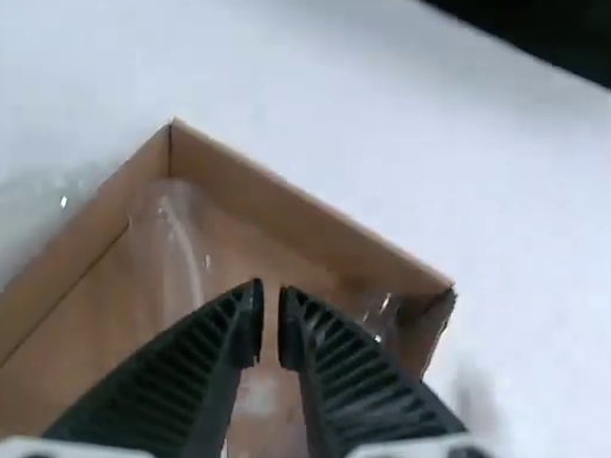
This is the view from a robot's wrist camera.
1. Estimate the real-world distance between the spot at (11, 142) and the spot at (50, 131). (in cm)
approx. 2.1 cm
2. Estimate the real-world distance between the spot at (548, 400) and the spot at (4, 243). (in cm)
approx. 29.2 cm
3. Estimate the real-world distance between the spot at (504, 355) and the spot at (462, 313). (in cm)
approx. 3.0 cm
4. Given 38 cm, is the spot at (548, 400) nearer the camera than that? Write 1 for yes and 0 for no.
1
